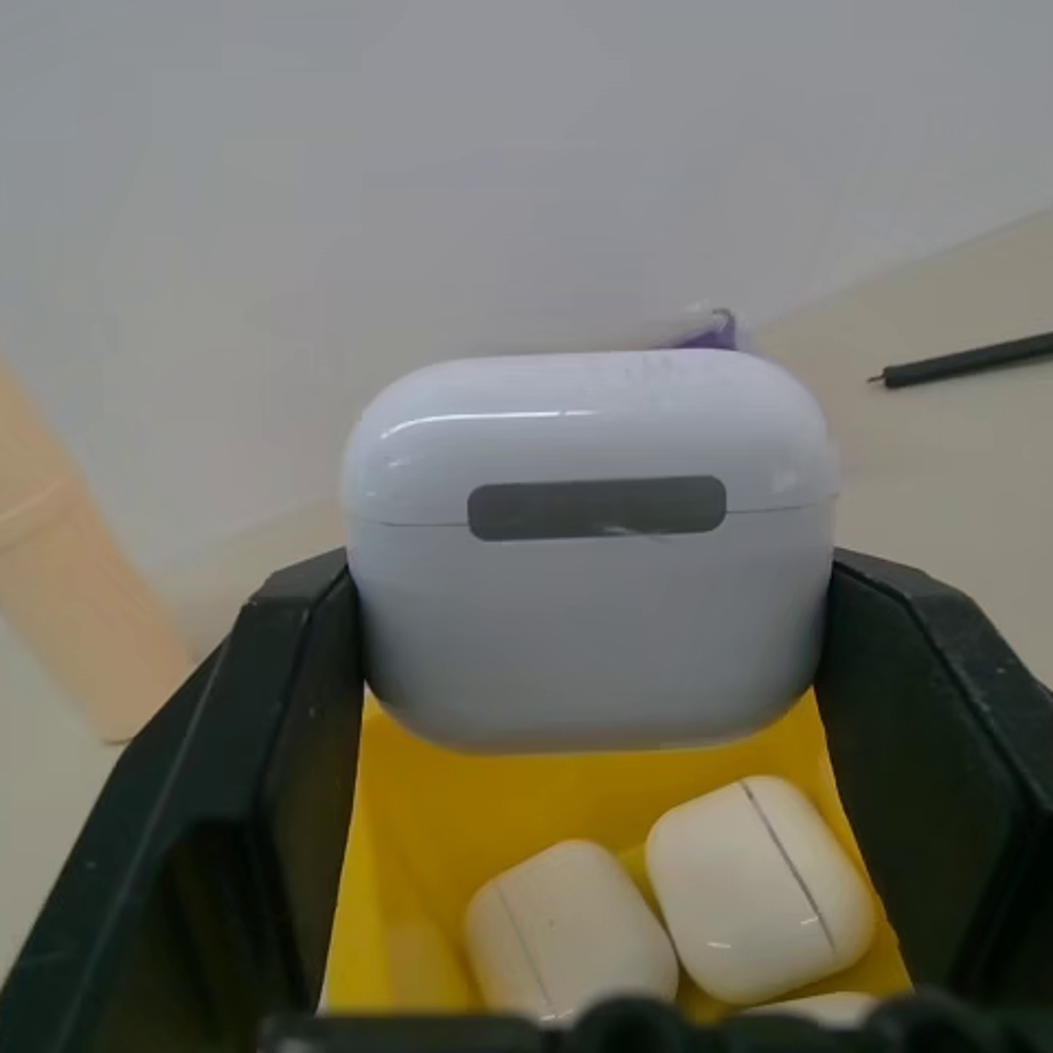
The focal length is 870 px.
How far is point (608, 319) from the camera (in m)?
0.50
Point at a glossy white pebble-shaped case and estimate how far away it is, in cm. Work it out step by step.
Position in the image: (762, 898)
Endpoints: (718, 789), (799, 986)
Size in pixels = sqrt((799 - 718)^2 + (986 - 789)^2) = 213 px
Real size ≈ 4.5 cm
Depth = focal length * real size / size in pixels = 870 * 4.5 / 213 = 18.4 cm
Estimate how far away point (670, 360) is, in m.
0.09
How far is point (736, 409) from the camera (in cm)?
8.1
